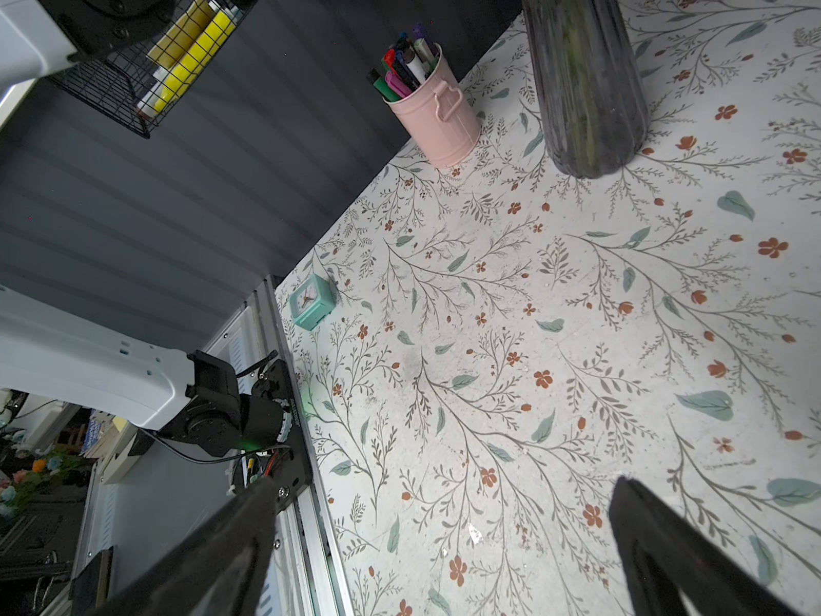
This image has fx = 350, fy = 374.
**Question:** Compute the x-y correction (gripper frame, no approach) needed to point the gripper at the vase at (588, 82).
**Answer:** right by 11.7cm, up by 11.3cm

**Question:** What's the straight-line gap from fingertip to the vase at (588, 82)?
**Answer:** about 32.6cm

